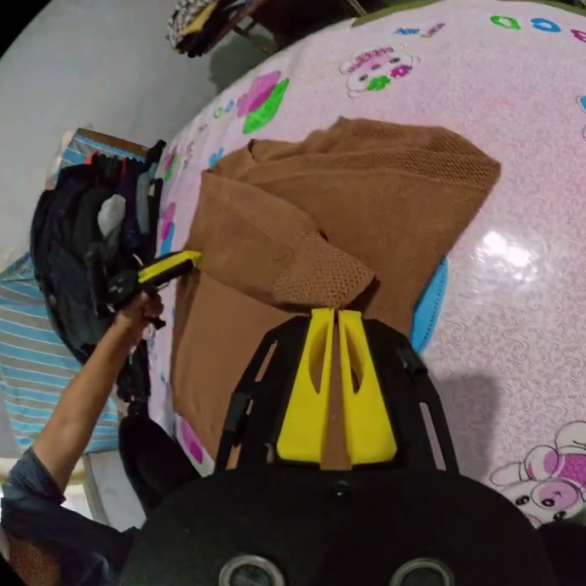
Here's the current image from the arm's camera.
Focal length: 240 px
> Please tell me the depth of the spot at (209, 163) as seen from the camera. Answer in cm. Digits only.
49.4
> What distance separates the spot at (450, 346) from the camera, in cm? Digits only.
14.2
> distance from the spot at (193, 121) to the spot at (209, 163), in cm? Digits only.
41.1
> Depth estimate for the spot at (475, 458), please. Answer in cm. Digits only.
11.3
> What distance is the spot at (451, 154) from the camera at, in cm? Digits only.
14.3
> For this image, determine the depth of the spot at (237, 148). Answer in cm. Digits only.
40.6
> How far from the camera would you say the spot at (193, 121) is, in cm? Digits only.
70.1
